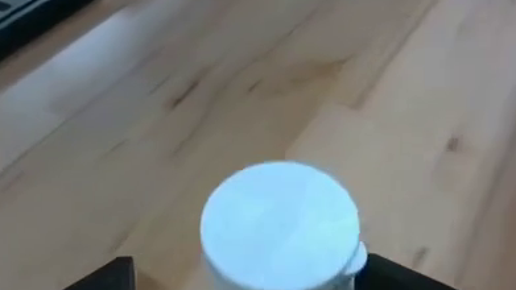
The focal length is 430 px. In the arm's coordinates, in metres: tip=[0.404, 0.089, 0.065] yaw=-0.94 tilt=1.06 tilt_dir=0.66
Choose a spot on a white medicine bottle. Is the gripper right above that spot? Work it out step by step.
White medicine bottle: pixel (280, 276)
Spot straight below the gripper: (244, 275)
Offset right in the image ~ 0.007 m
Offset up in the image ~ -0.008 m
Image right, in the arm's axes = (cos(yaw), sin(yaw)) = (cos(-0.94), sin(-0.94)) = (0.590, -0.808)
Image up, in the arm's axes = (-sin(yaw), cos(yaw)) = (0.808, 0.590)
Move = offset right * image right + offset up * image up = 0.007 * (0.590, -0.808) + (-0.008) * (0.808, 0.590) = (-0.002, -0.010) m
Goal = tip + move = (0.404, 0.089) + (-0.002, -0.010) = (0.402, 0.079) m
Length of the move = sqrt((-0.002)**2 + (-0.010)**2) = 0.010 m
Lined up (within 0.02 m)? 0.010 < 0.02, so yes
